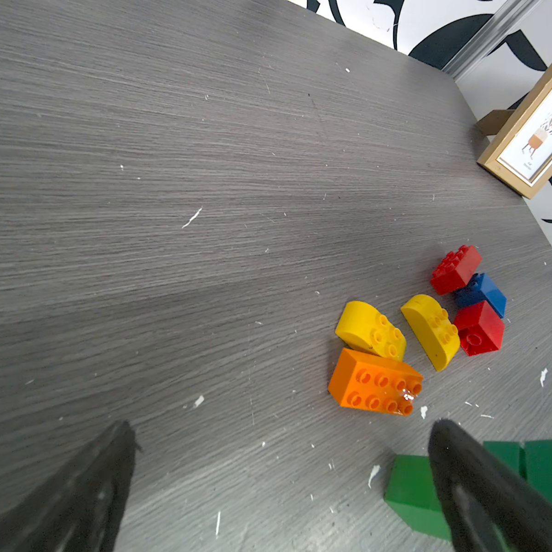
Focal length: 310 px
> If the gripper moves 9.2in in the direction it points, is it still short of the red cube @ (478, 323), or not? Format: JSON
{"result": false}
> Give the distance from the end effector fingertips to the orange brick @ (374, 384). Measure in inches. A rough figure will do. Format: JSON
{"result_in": 5}
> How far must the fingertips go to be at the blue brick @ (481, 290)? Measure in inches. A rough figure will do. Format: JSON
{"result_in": 12}
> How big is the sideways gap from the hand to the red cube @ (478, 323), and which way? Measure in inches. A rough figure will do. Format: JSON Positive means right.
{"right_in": 8}
